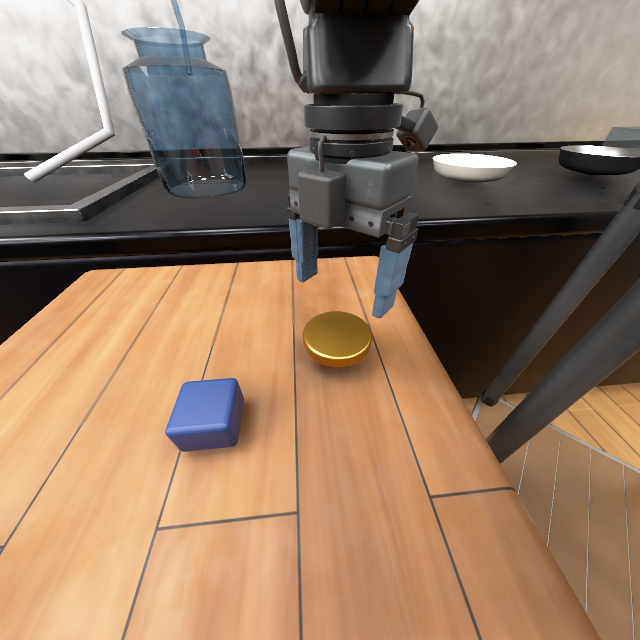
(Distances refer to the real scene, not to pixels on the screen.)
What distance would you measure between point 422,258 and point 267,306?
47.6 cm

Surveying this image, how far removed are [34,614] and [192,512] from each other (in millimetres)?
107

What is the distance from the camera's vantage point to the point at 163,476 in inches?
9.64

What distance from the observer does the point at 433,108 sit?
104.2 cm

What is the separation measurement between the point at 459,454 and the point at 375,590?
0.139m

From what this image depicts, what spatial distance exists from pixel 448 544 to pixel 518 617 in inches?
2.03

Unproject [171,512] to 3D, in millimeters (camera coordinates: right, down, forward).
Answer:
(-131, 170, 223)

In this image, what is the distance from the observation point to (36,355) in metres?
0.362

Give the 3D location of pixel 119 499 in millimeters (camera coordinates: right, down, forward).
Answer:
(-183, 164, 231)

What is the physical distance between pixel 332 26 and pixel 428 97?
3.989 feet

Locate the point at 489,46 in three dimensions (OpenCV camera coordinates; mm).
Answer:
(628, -1013, 938)

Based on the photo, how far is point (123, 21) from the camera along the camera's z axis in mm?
820

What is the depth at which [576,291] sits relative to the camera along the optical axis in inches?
27.20

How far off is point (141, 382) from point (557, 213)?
962mm

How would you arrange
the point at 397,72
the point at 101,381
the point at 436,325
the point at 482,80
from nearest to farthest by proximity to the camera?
the point at 397,72 < the point at 101,381 < the point at 436,325 < the point at 482,80

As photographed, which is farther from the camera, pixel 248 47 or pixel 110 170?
pixel 110 170

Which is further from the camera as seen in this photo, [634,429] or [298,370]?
[634,429]

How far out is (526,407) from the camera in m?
0.522

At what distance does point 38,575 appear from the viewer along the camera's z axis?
194mm

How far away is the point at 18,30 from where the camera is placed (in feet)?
2.664

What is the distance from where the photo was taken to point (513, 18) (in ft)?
2.943

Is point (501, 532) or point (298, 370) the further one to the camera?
point (298, 370)

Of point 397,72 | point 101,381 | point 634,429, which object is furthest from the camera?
point 634,429
